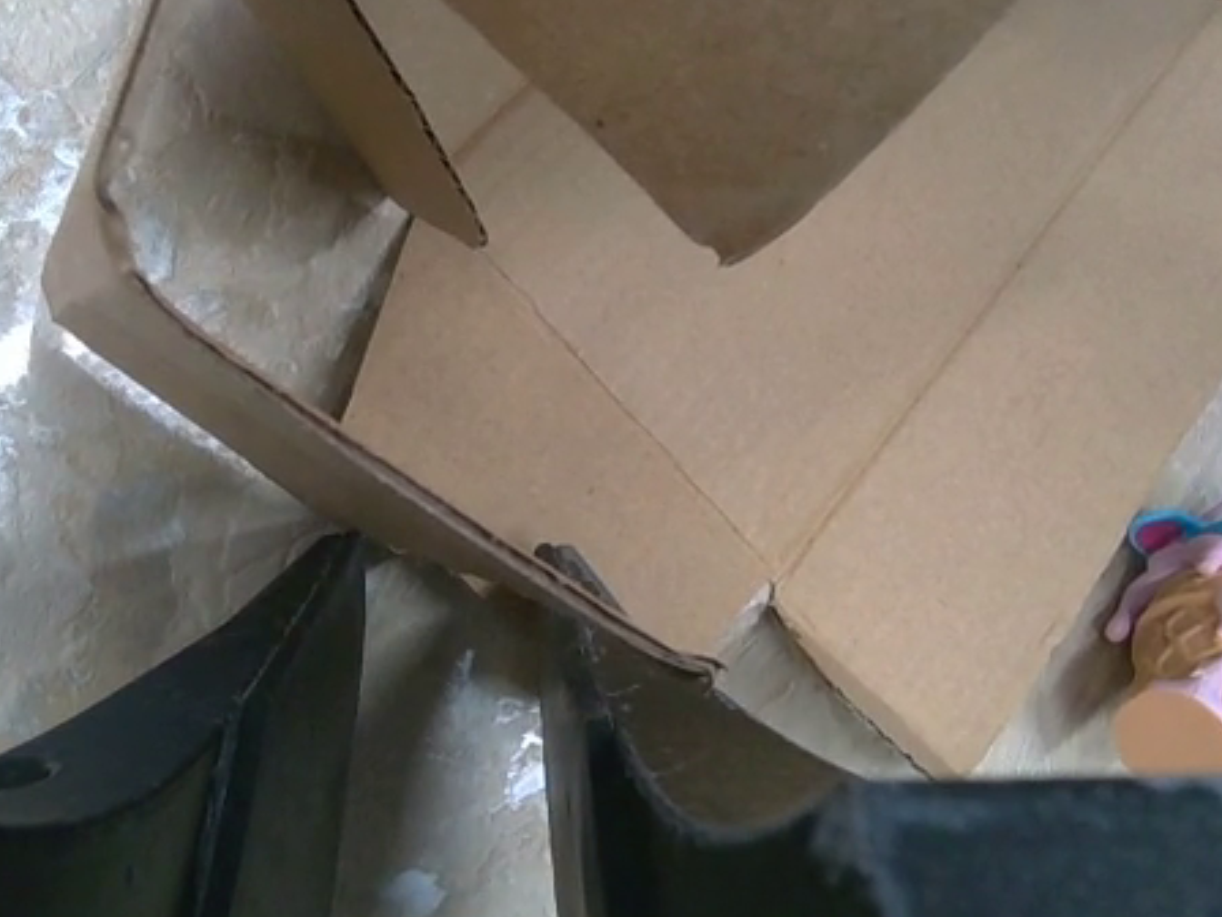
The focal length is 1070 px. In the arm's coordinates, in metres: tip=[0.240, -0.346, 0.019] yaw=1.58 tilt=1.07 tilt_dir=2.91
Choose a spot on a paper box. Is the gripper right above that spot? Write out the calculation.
Paper box: pixel (762, 4)
Spot straight below the gripper: (445, 569)
Error right in the picture ≈ -0.013 m (as if seen from straight overhead; perspective puts the point's pixel right of the landing spot)
Error up in the picture ≈ 0.034 m
Picture right, in the arm's axes = (cos(yaw), sin(yaw)) = (cos(1.58), sin(1.58)) = (-0.009, 1.000)
Picture up, in the arm's axes = (-sin(yaw), cos(yaw)) = (-1.000, -0.009)
Move = error right · picture right + error up · picture up = -0.013 · (-0.009, 1.000) + 0.034 · (-1.000, -0.009) = (-0.034, -0.013) m
Target = tip + move = (0.240, -0.346) + (-0.034, -0.013) = (0.206, -0.359) m
Length of the move = √((-0.034)² + (-0.013)²) = 0.036 m
Lined up (within 0.02 m)? 0.036 ≥ 0.02, so no
